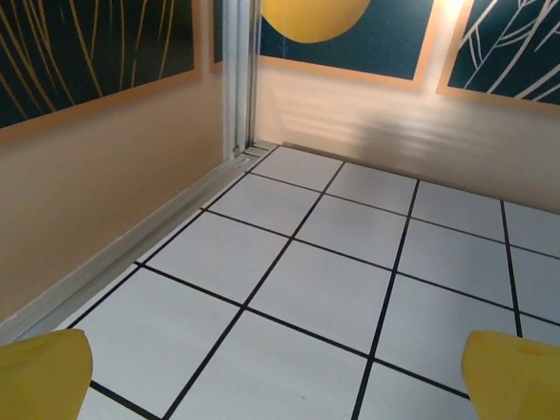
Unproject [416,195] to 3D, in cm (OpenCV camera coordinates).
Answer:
(16.7, -1.8, 46.5)

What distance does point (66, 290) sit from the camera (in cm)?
34.4

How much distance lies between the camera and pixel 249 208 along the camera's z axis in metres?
0.41

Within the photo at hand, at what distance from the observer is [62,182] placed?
33.3 centimetres

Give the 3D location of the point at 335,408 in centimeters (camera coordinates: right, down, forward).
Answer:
(3.4, 12.2, 23.1)

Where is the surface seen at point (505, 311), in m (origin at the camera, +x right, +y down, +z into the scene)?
(0.185, 0.083, 0.312)

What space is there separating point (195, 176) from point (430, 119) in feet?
1.07

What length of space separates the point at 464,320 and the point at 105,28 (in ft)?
1.30

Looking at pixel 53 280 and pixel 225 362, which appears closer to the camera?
pixel 225 362

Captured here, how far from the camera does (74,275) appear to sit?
356 millimetres

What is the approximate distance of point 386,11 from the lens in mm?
458

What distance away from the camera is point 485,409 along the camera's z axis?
87 mm

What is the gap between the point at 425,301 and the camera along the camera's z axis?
31.5 centimetres

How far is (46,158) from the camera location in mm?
313

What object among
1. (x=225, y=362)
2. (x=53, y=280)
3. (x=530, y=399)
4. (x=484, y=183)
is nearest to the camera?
(x=530, y=399)

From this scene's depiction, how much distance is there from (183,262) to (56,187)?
13.1 cm

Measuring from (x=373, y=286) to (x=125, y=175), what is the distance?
0.28m

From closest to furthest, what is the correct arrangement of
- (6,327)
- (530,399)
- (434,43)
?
(530,399), (6,327), (434,43)

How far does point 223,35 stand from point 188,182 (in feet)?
0.67

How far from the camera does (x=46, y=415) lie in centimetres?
7.6

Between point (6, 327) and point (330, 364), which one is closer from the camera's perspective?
point (330, 364)

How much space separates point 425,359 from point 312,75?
0.40 meters

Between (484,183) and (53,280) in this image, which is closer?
(53,280)
